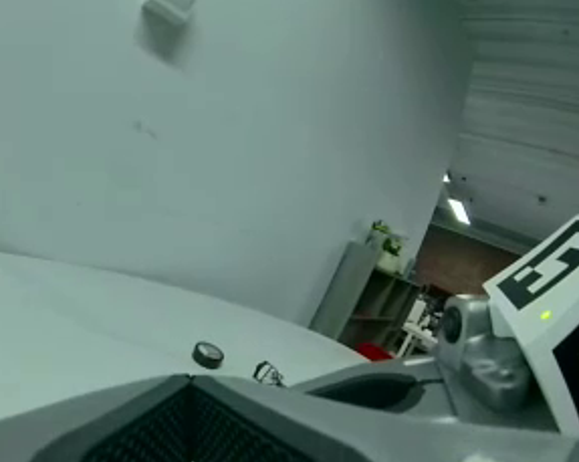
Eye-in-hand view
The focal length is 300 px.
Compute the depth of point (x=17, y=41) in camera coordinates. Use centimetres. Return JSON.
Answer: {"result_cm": 31.0}
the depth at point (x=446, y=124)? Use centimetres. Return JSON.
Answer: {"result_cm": 181.7}
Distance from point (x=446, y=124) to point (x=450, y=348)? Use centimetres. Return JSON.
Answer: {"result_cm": 201.5}
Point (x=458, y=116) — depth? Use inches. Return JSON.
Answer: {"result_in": 77.9}
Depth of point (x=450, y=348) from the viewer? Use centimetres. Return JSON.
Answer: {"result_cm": 14.2}
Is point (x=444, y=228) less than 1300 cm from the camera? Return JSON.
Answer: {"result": true}
